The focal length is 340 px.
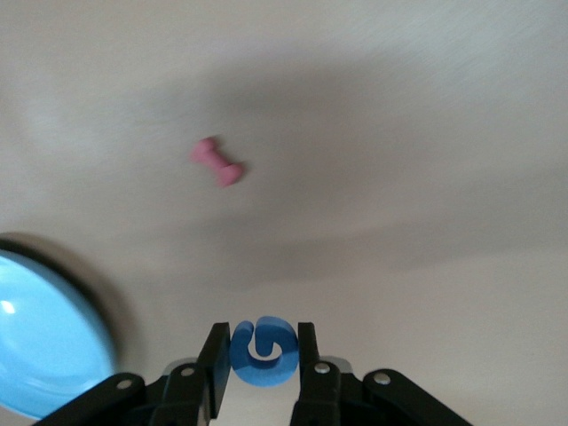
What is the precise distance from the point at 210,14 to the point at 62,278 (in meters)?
0.251

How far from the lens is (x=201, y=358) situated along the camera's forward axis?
0.127 metres

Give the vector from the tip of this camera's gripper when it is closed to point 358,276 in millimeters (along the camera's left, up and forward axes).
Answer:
(-61, 17, 71)

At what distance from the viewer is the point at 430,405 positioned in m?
0.096

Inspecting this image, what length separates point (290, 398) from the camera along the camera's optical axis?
29.4 centimetres

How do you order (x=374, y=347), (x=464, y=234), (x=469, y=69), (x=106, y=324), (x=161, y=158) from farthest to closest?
(x=106, y=324), (x=374, y=347), (x=161, y=158), (x=464, y=234), (x=469, y=69)

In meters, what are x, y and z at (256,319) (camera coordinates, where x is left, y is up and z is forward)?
(0.024, -0.083, 0.268)

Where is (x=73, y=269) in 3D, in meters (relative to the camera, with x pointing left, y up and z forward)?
(0.182, -0.047, 0.291)

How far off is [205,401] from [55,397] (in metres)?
0.331

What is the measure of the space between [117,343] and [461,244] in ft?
0.993

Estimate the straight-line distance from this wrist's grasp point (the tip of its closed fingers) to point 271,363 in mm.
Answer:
16

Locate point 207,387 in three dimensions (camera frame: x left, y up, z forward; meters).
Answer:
(0.026, -0.057, 0.113)

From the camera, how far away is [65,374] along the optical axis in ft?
1.083

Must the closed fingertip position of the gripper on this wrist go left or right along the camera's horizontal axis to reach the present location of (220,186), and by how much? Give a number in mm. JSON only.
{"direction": "left", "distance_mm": 33}

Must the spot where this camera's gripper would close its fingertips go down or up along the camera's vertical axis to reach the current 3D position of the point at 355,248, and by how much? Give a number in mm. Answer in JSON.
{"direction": "up", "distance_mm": 37}

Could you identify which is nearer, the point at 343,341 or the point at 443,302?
the point at 443,302

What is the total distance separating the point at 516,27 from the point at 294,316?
0.721ft

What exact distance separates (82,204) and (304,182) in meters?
0.175

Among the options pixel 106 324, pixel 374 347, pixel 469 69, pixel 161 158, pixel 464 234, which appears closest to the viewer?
pixel 469 69

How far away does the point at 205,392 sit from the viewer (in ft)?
0.361

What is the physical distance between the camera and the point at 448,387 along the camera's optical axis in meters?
0.254

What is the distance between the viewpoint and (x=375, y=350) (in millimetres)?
255

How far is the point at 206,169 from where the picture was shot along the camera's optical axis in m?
0.229

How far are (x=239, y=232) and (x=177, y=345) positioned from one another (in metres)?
0.133

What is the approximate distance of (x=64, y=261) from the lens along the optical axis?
29.0 centimetres

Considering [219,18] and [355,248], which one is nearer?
[219,18]
